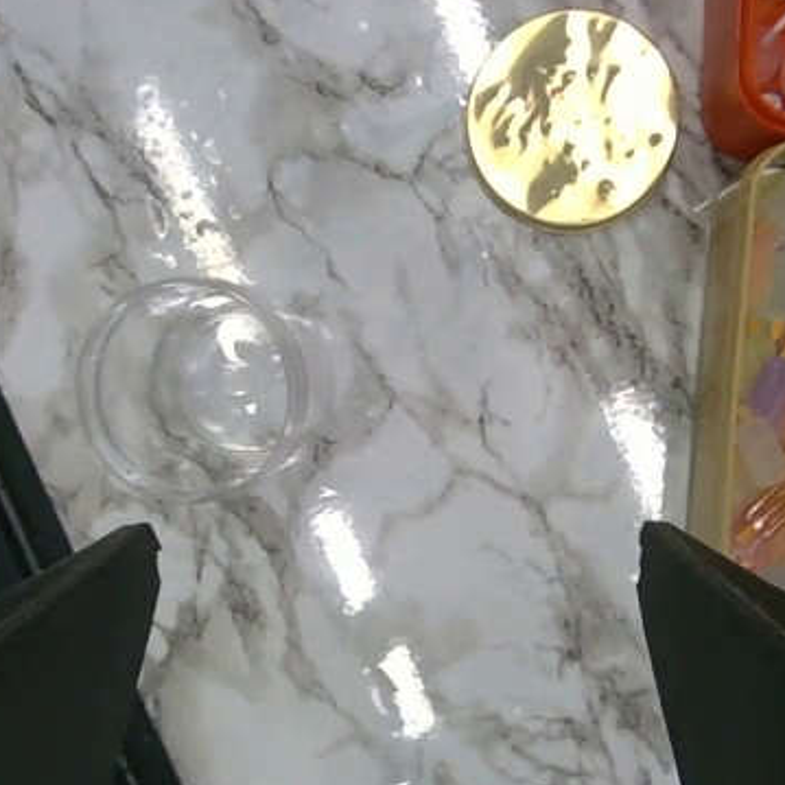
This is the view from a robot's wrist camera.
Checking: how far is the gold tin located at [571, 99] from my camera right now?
Roughly 0.333 meters.
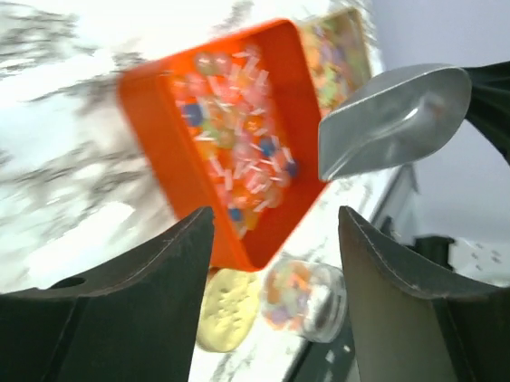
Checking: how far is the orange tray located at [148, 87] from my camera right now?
Roughly 0.235 meters.
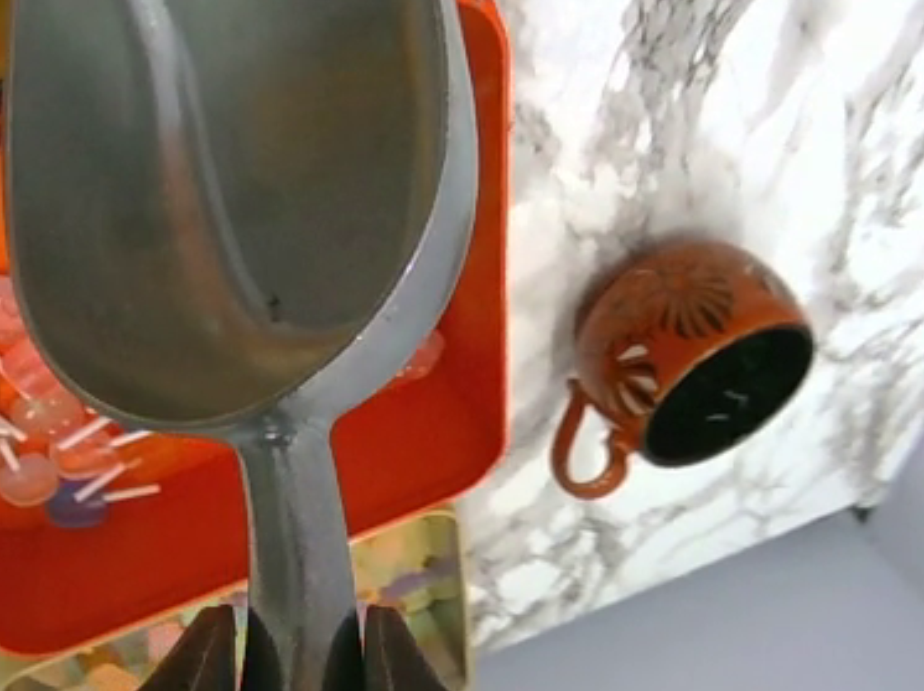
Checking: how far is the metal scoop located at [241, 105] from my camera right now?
Roughly 0.170 meters.
